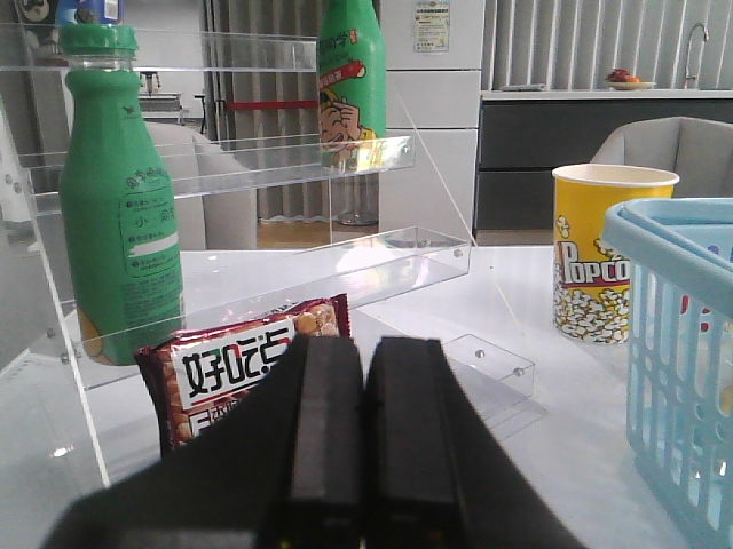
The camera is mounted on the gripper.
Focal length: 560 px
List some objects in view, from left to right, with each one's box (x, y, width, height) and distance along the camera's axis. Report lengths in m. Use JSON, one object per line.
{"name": "green bottle", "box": [60, 24, 122, 341], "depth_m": 0.324}
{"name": "dark red snack bag", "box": [135, 294, 215, 160], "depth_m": 0.323}
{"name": "green bottle", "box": [317, 0, 69, 169], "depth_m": 0.486}
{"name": "yellow popcorn bucket", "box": [552, 164, 127, 179], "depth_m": 0.580}
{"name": "beige chair", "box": [591, 117, 142, 80], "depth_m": 1.590}
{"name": "blue plastic basket", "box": [602, 199, 131, 350], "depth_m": 0.341}

